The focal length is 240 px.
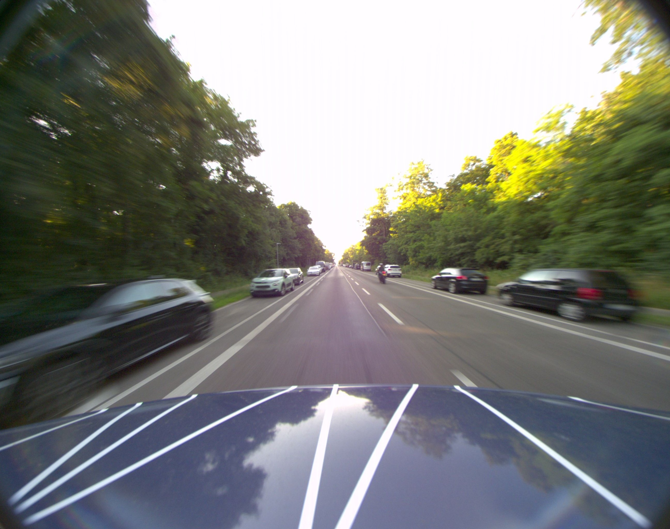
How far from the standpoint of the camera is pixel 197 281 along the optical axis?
1735 cm

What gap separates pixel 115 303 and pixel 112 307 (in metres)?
0.07

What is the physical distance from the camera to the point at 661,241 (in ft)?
32.9

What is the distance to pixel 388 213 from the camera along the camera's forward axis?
61252mm

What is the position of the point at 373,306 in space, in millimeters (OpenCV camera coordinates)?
(1434, 1543, 9117)

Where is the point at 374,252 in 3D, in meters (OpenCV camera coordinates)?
(11.01, -4.22, 67.35)

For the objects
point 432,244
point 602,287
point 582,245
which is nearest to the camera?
point 602,287

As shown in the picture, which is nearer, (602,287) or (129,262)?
(602,287)

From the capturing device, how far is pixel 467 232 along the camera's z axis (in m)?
23.7

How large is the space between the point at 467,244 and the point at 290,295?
17111mm

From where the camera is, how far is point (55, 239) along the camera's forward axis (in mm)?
7722

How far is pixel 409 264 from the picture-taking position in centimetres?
4631

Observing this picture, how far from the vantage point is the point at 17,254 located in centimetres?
675

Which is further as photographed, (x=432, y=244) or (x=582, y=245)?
(x=432, y=244)

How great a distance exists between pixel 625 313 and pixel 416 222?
30.6 meters

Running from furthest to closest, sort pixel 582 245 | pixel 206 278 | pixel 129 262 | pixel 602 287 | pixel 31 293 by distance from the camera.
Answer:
1. pixel 206 278
2. pixel 582 245
3. pixel 129 262
4. pixel 31 293
5. pixel 602 287

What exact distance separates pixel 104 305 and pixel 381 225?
64877mm

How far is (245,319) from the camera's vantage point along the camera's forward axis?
7.69 m

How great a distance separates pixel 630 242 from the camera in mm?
10902

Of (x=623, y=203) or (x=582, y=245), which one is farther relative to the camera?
(x=582, y=245)

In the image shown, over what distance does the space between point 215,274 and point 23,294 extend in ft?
45.7

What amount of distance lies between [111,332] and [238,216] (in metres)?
14.5

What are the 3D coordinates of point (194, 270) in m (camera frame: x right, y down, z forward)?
(-9.97, 0.27, 16.53)
